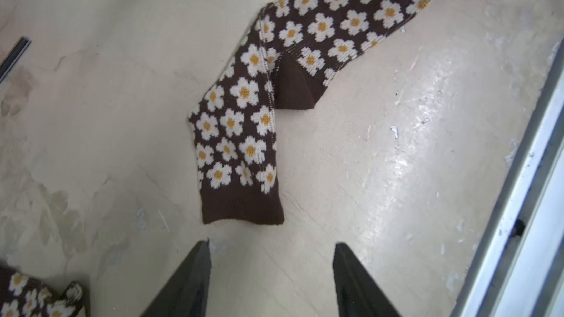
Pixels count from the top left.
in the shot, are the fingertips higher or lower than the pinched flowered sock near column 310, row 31 The fingertips are lower in the shot.
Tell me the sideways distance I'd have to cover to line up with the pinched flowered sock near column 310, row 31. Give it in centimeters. Lining my fingers up with the pinched flowered sock near column 310, row 31 takes a sideways move of 2.6 cm to the right.
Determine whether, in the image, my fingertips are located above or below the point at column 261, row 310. In the image, the fingertips are above the point at column 261, row 310.
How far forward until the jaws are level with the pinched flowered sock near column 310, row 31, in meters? The along-axis distance from the fingertips to the pinched flowered sock near column 310, row 31 works out to 0.139 m.
